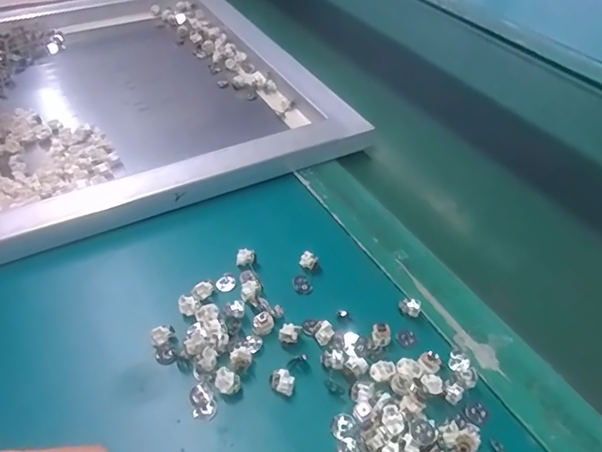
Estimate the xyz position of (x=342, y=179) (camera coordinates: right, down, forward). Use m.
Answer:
(0.042, -0.046, 0.503)

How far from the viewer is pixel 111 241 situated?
0.443m

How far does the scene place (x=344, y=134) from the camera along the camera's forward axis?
512 millimetres

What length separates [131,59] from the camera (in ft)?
2.256

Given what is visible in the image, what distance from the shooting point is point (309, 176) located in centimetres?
50.7

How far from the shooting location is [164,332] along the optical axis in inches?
14.01

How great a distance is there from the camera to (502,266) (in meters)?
0.446

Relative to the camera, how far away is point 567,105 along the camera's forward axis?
0.571 metres

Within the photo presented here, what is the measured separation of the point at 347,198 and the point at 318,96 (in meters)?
0.151

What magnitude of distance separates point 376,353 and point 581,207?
27.6 cm

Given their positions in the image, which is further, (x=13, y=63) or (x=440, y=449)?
(x=13, y=63)

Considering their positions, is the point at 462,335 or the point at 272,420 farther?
the point at 462,335

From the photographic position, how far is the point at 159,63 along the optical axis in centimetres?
67.5

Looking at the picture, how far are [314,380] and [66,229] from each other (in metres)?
0.245

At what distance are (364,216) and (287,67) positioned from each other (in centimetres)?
26.4

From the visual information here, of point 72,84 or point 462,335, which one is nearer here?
point 462,335

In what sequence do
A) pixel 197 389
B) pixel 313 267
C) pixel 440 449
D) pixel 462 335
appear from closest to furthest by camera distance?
pixel 440 449
pixel 197 389
pixel 462 335
pixel 313 267

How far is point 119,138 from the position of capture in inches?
21.66

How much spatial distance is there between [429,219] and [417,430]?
0.704ft

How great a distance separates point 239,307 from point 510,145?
0.351 metres

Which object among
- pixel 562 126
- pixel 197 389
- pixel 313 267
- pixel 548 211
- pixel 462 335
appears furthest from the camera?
pixel 562 126

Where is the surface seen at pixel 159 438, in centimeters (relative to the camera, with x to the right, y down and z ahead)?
(-8.8, 13.1, 31.0)

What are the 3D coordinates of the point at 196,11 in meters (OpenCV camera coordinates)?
(-0.168, -0.343, 0.800)
